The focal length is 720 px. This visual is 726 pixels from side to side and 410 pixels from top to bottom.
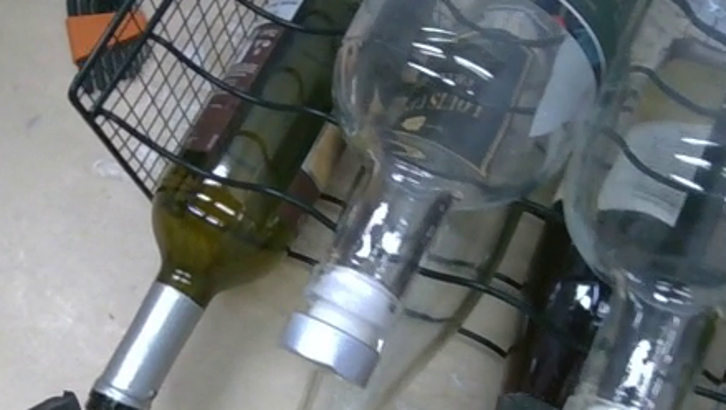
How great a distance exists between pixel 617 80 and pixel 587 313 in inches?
4.74

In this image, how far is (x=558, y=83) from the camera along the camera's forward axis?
23.9cm

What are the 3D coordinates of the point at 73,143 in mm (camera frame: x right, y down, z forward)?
(-179, -38, 429)

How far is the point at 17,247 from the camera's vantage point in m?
0.405

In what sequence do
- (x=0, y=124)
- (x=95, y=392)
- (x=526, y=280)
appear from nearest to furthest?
(x=95, y=392) → (x=526, y=280) → (x=0, y=124)

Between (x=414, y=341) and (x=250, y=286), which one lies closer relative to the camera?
(x=414, y=341)

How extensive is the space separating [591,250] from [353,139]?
3.55 inches

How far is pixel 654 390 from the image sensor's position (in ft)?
0.724

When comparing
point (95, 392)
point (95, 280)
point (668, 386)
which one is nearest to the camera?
point (668, 386)

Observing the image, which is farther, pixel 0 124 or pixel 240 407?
pixel 0 124

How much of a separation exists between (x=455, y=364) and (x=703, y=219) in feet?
0.615

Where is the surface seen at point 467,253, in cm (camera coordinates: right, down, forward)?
(4.7, 2.3, 33.4)

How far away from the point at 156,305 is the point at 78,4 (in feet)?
0.759

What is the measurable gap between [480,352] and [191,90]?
0.233 metres

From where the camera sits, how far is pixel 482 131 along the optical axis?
0.772ft

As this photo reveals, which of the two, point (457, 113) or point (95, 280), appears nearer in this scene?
point (457, 113)

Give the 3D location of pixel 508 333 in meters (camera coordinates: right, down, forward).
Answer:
(0.077, 0.069, 0.391)

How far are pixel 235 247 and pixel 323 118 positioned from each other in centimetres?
7.6

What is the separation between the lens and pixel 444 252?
1.073 ft

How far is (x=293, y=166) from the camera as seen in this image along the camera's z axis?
0.346m

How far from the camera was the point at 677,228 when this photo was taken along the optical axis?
0.755ft

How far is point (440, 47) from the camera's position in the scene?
24.3 centimetres

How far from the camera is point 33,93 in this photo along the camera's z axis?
44.0cm
